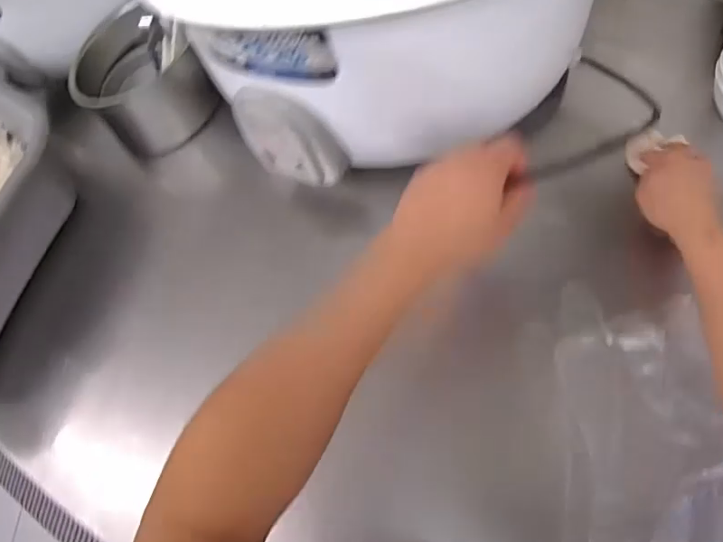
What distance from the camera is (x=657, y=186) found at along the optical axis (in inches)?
16.45

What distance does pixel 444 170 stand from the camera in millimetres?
359

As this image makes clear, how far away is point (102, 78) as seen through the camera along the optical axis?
62.6cm

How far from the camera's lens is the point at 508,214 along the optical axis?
35.8 cm

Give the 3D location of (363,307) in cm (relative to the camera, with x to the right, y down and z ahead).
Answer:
(0.1, 2.1, 31.6)

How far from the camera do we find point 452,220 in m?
0.333

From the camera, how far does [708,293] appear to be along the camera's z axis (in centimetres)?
34.2

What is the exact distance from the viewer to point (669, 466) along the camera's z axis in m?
0.385

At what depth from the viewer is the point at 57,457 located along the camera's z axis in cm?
51.0

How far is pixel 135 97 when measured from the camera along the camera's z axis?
564 mm
